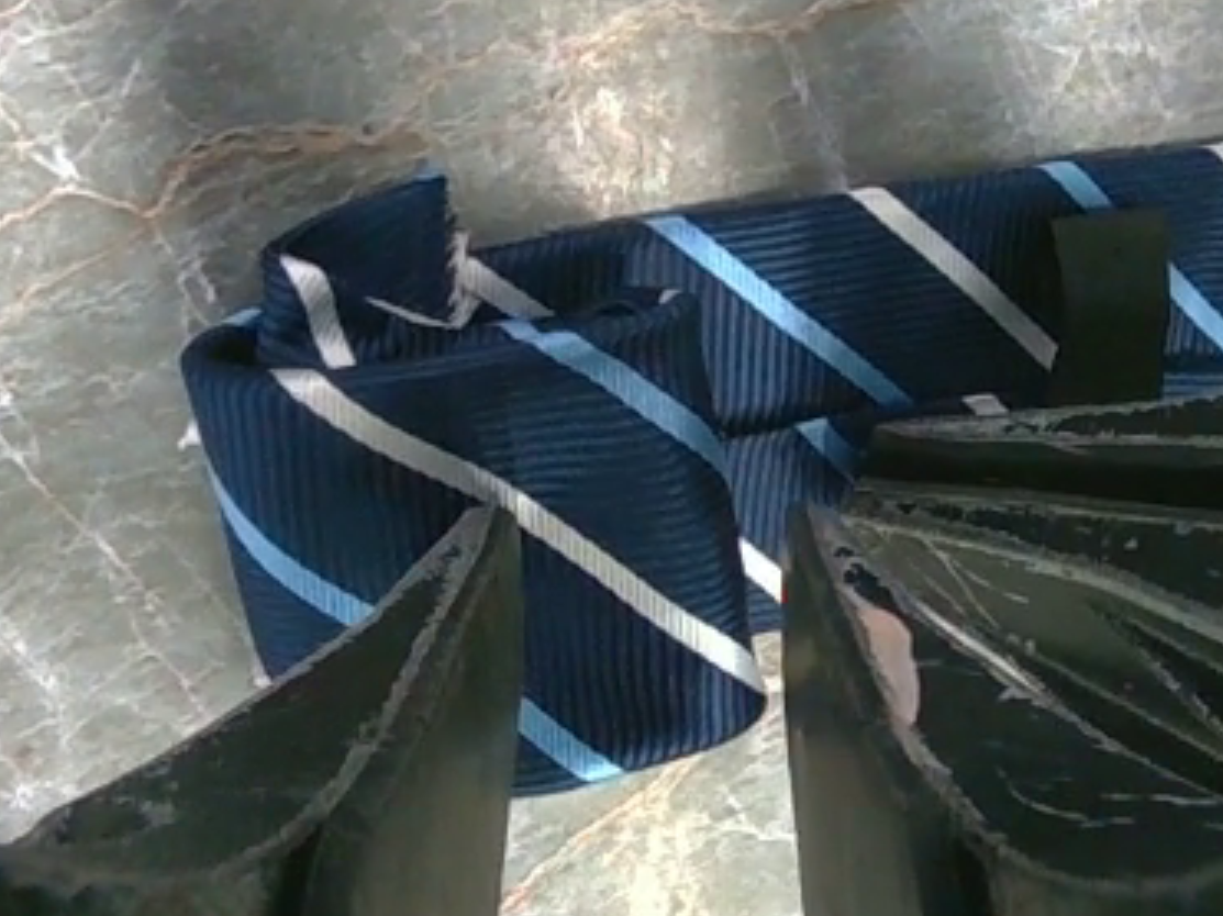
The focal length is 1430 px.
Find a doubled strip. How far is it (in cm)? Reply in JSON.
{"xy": [308, 383], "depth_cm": 14.0}
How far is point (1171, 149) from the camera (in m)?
0.189
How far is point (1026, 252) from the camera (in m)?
0.183
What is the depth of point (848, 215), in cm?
17.6
